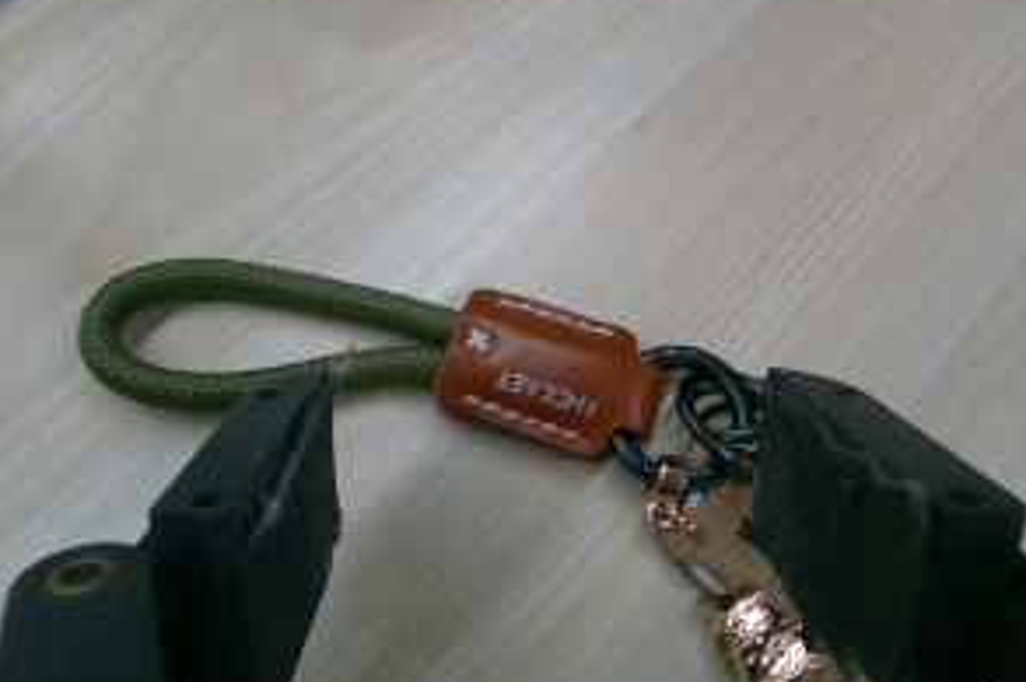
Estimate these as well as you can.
In the camera's view, should the gripper head right or left to get from the key strap at (271, 323) to the brown tag at (541, 372)? Format: JSON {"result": "right"}
After rotating the image 180 degrees, would the little gold charm at (768, 645) be shown higher than the brown tag at (541, 372)? Format: JSON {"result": "yes"}
If this photo were rotated 90 degrees clockwise, would the key strap at (271, 323) end up below or above the brown tag at (541, 372)? Format: JSON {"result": "above"}
A scanner reads this picture one horizontal line at a time, beginning with the bottom line. Which of the brown tag at (541, 372) or the little gold charm at (768, 645) does it reach first? Format: JSON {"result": "the little gold charm"}
